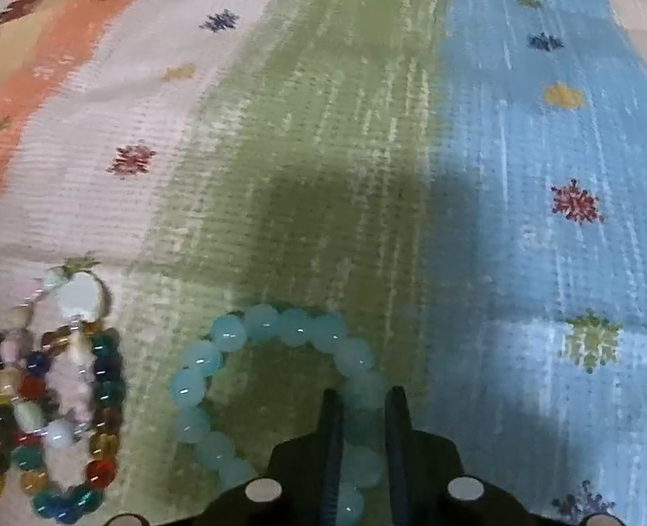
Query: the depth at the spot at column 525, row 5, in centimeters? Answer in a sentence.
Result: The spot at column 525, row 5 is at a depth of 23.0 centimeters.
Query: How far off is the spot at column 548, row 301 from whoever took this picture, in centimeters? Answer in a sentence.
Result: In camera coordinates, the spot at column 548, row 301 has a depth of 13.6 centimeters.
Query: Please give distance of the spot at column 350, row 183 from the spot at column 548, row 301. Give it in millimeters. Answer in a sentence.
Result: The actual distance between the spot at column 350, row 183 and the spot at column 548, row 301 is close to 84 millimeters.
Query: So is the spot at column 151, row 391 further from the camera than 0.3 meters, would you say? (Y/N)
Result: N
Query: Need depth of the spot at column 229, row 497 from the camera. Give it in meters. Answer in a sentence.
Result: Seen from the camera, the spot at column 229, row 497 lies at a depth of 0.073 meters.
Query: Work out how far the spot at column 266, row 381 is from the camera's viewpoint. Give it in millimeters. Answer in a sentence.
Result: The estimated depth of the spot at column 266, row 381 from the camera is 136 millimeters.
